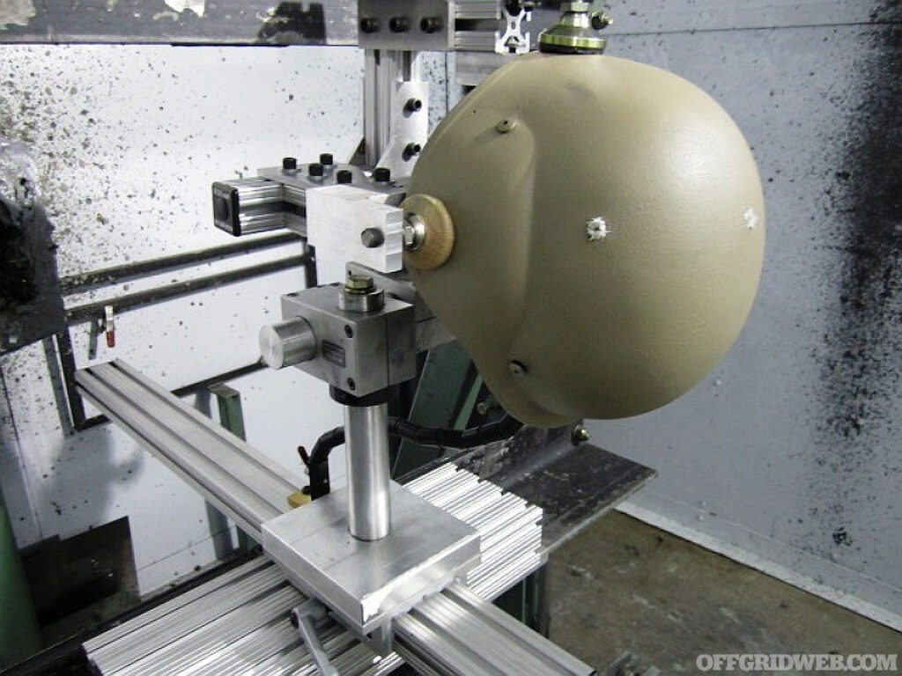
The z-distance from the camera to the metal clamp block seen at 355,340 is 736 mm.
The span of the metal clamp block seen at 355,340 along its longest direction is 108 mm.
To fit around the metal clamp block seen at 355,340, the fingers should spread 74 mm.
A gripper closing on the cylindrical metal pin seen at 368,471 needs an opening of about 31 mm.
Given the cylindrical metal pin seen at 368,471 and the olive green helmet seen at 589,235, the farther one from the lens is the cylindrical metal pin.
